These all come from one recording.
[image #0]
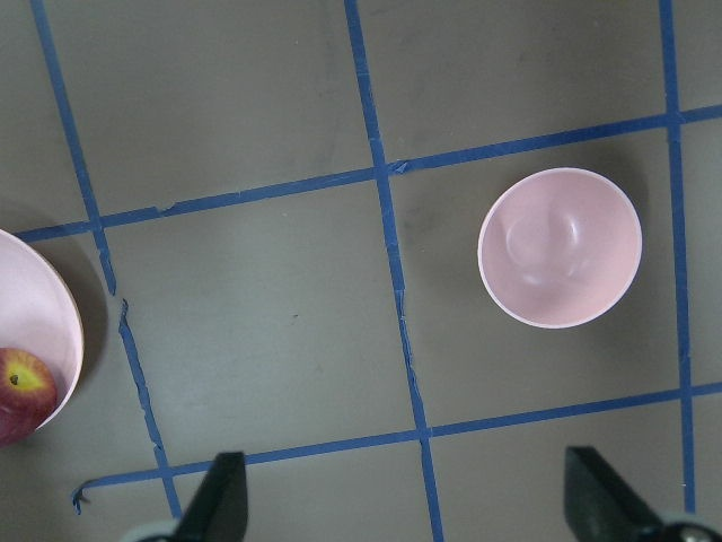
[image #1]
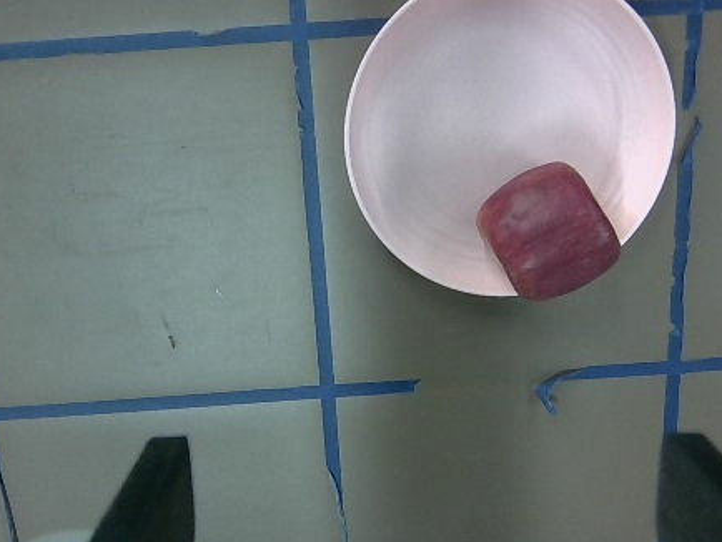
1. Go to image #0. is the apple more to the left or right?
Left.
